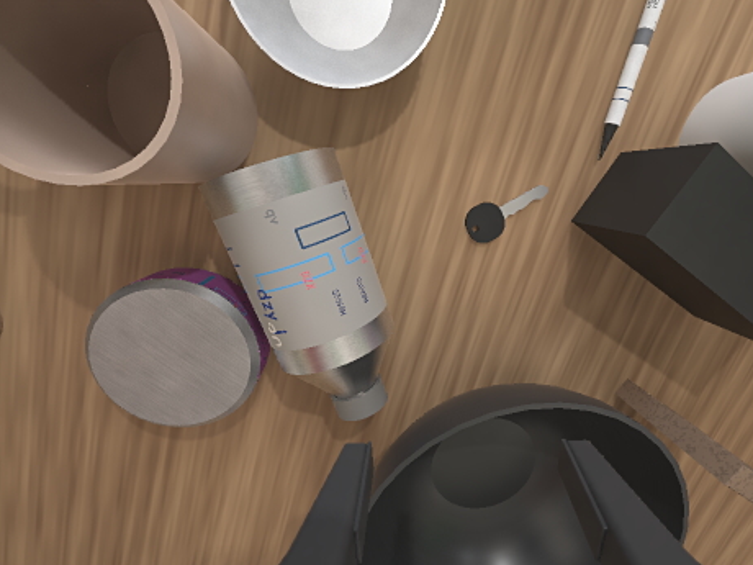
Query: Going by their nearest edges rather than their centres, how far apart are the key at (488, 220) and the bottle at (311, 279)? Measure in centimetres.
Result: About 6.3 centimetres.
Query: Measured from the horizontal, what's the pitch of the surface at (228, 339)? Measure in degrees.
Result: About 0 deg.
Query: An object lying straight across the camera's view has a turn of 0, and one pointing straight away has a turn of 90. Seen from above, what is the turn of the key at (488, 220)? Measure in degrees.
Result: About 29 deg.
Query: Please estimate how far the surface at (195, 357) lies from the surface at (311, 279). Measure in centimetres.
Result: About 8.5 centimetres.
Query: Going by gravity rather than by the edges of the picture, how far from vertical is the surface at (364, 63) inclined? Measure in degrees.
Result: About 38 deg.
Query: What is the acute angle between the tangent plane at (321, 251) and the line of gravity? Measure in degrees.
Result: About 65 deg.
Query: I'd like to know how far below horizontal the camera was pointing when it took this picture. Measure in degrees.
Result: About 76 deg.
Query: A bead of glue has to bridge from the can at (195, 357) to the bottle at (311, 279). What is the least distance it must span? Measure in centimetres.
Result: About 0.8 centimetres.
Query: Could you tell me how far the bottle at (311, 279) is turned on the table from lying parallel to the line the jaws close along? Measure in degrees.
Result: About 74 deg.
